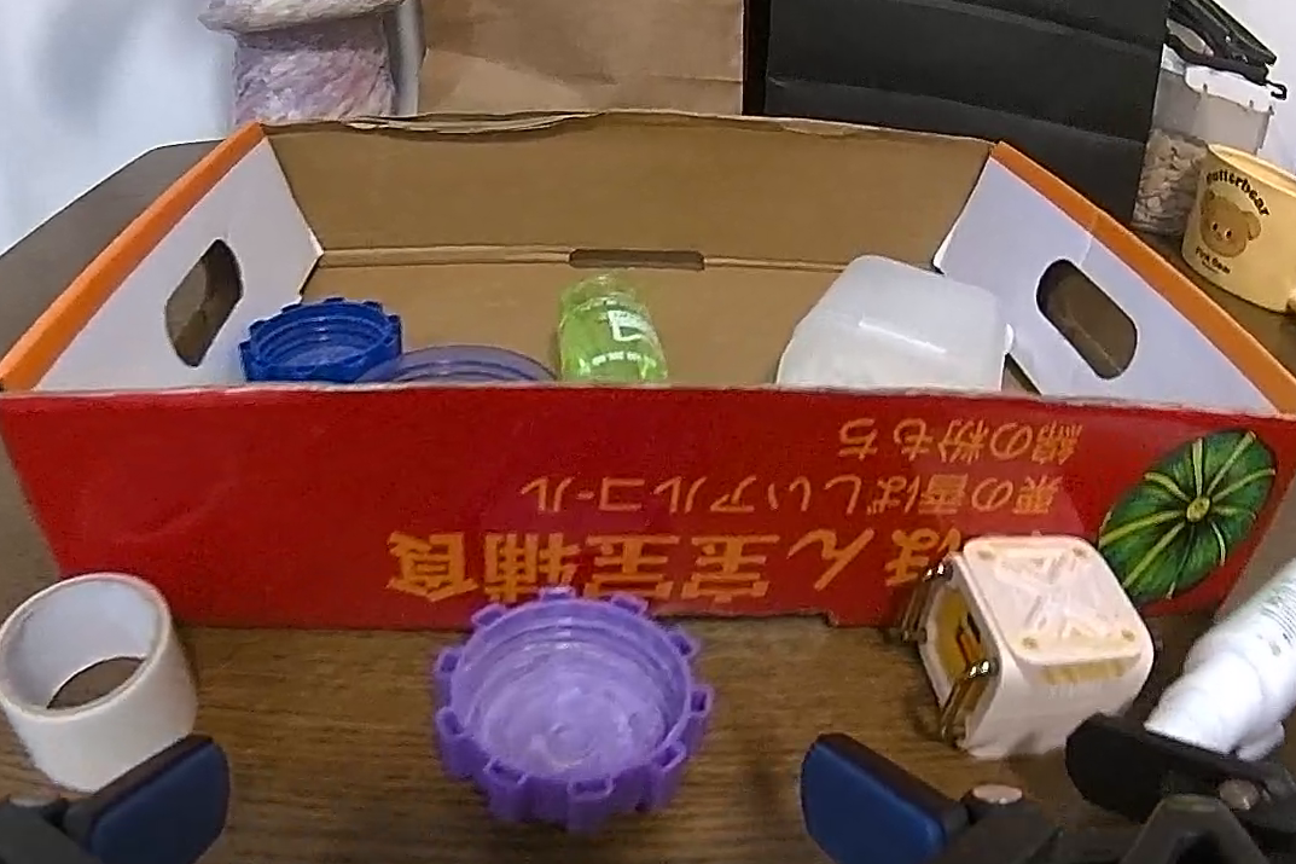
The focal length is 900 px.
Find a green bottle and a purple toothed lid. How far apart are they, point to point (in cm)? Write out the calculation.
Green bottle: at (608, 338), depth ≈ 26.3 cm
Purple toothed lid: at (574, 709), depth ≈ 17.6 cm
Offset across the image ≈ 9.2 cm
Depth offset = 26.3 - 17.6 = 8.7 cm
Straight-line distance = sqrt(offset across the image^2 + depth offset^2) = sqrt(9.2^2 + 8.7^2) = 12.7 cm
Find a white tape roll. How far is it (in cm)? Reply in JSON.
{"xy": [85, 622], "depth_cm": 20.0}
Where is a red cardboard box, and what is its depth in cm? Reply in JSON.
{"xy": [715, 492], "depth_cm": 18.5}
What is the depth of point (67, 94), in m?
0.623
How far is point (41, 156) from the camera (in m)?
0.660
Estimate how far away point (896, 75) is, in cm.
44.8
